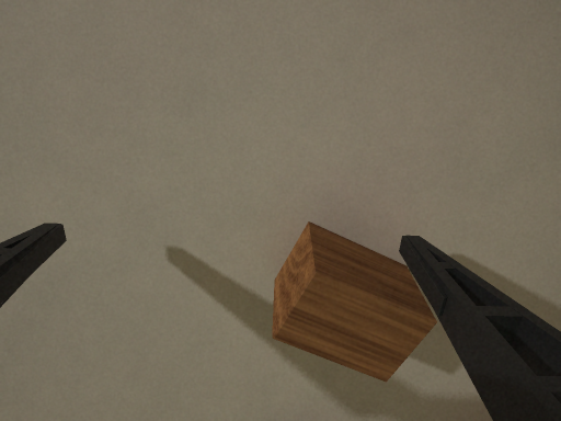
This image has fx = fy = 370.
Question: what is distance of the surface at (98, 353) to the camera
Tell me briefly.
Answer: Roughly 17.1 centimeters.

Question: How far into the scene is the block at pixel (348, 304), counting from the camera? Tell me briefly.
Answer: 11.5 centimeters, roughly.

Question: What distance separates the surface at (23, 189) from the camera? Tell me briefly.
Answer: Around 13.7 centimeters.

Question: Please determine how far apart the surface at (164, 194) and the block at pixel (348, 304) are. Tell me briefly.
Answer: Just about 7.7 centimeters.

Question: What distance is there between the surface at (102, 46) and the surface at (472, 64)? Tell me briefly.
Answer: Roughly 11.9 centimeters in a straight line.

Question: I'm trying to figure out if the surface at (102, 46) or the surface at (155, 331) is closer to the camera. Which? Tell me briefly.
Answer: The surface at (102, 46) is nearer the lens.

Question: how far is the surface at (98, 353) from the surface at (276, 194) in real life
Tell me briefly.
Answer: Approximately 11.5 centimeters.

